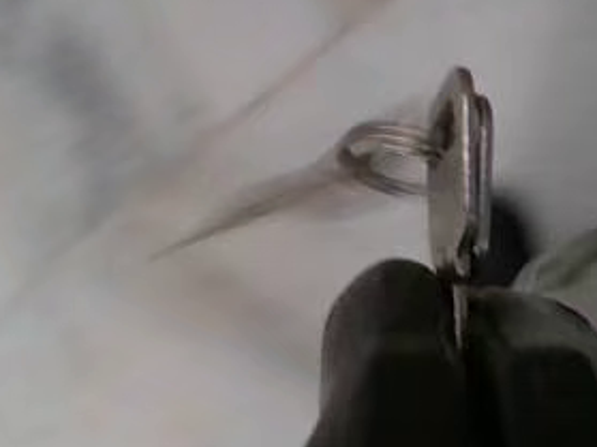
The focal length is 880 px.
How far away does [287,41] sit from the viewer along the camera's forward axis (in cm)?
63.7

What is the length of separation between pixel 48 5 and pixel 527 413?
656 millimetres

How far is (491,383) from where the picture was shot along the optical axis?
69 millimetres

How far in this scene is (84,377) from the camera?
2.311 feet

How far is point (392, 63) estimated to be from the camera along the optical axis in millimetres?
626

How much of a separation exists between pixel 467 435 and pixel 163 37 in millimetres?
615

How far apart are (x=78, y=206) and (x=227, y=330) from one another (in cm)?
14.6

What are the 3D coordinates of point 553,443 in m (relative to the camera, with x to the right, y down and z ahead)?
(0.019, 0.016, 0.061)

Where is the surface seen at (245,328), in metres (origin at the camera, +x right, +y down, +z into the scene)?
(-0.039, 0.080, 0.660)

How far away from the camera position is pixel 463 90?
0.344ft

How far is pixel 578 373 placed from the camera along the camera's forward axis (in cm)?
6.7

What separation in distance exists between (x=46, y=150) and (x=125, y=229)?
84mm

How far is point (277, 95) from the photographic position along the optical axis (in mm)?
641

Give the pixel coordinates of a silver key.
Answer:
[456, 178]

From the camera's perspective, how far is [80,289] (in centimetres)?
68.5
